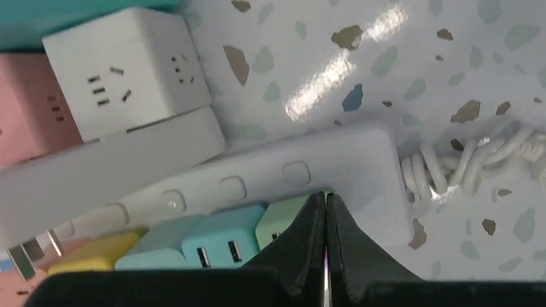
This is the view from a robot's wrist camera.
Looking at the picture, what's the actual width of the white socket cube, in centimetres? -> 7.5 centimeters.
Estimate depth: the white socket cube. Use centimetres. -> 20.5 centimeters.
